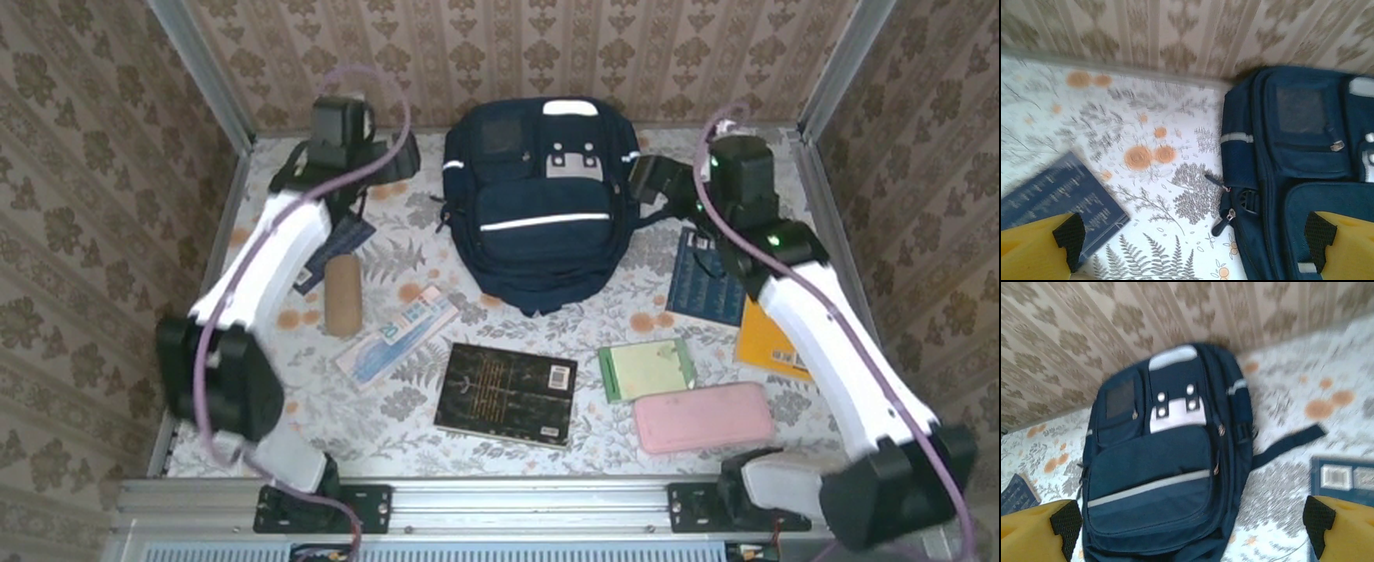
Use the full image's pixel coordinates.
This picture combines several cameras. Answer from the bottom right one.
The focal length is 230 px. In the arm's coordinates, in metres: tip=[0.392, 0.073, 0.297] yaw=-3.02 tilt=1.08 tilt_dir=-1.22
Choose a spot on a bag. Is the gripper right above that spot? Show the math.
Bag: pixel (1158, 474)
Where the gripper would land: (1272, 553)
Offset right in the picture ≈ -0.148 m
Offset up in the picture ≈ 0.115 m
Picture right, in the arm's axes = (cos(yaw), sin(yaw)) = (cos(-3.02), sin(-3.02)) = (-0.993, -0.121)
Picture up, in the arm's axes = (-sin(yaw), cos(yaw)) = (0.121, -0.993)
Move = offset right × picture right + offset up × picture up = -0.148 × (-0.993, -0.121) + 0.115 × (0.121, -0.993) = (0.161, -0.096) m
Goal = tip + move = (0.392, 0.073) + (0.161, -0.096) = (0.553, -0.023) m
Distance to move = √(0.161² + (-0.096)²) = 0.187 m
Lined up (within 0.02 m)? 0.187 ≥ 0.02, so no
